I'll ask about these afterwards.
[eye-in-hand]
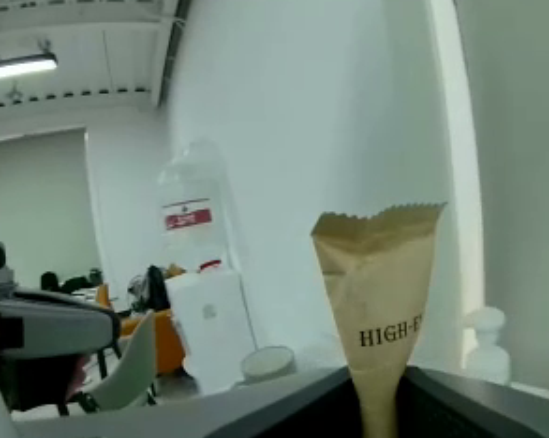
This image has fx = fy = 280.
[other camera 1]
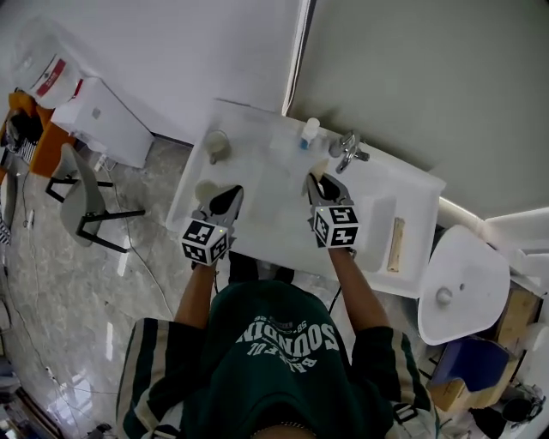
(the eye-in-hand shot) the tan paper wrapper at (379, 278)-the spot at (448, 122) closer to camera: the tan paper wrapper at (379, 278)
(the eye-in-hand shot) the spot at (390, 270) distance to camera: 8.1cm
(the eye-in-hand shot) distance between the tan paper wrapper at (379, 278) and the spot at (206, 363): 129.5cm
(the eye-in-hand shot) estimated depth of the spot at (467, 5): 34.3cm
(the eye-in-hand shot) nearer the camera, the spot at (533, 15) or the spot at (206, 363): the spot at (533, 15)
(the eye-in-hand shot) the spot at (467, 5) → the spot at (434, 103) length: 21.2cm
